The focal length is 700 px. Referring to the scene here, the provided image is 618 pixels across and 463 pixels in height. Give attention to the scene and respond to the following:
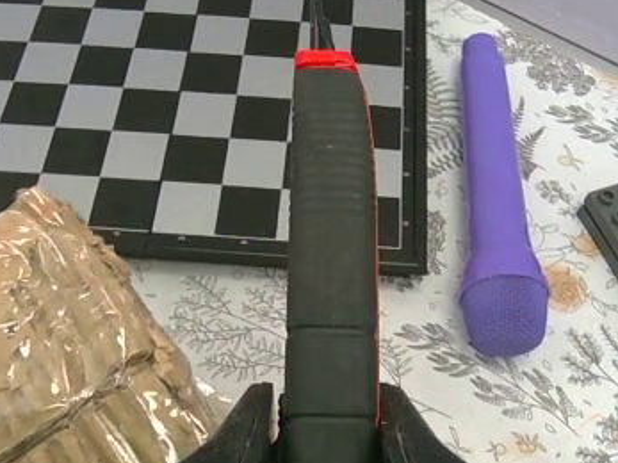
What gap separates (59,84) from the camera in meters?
0.465

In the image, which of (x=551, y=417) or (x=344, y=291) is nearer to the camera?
(x=344, y=291)

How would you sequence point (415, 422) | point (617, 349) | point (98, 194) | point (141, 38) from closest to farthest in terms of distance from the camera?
point (415, 422) < point (617, 349) < point (98, 194) < point (141, 38)

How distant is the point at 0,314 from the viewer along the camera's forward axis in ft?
0.500

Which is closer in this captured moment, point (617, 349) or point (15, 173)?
point (617, 349)

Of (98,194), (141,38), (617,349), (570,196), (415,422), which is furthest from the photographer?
(141,38)

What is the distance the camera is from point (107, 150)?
43.5cm

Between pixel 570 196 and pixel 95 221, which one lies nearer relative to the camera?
pixel 95 221

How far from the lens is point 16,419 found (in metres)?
0.140

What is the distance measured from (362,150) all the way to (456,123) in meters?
0.355

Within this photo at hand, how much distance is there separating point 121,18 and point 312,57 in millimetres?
388

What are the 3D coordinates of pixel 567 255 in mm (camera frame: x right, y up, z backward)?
(157, -15, -420)

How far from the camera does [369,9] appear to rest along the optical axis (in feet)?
1.662

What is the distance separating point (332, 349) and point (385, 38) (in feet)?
1.327

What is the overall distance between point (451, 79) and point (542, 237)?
13.8 centimetres

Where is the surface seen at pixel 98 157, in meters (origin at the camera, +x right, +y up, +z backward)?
(-0.126, 0.043, -0.432)

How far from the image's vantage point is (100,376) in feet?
0.478

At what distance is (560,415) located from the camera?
1.194ft

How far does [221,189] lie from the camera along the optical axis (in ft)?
1.376

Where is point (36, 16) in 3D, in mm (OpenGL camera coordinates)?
(-184, 144, -499)

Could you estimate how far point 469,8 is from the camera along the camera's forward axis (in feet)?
1.778

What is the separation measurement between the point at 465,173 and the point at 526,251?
0.252ft

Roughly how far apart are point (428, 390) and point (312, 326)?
0.883ft
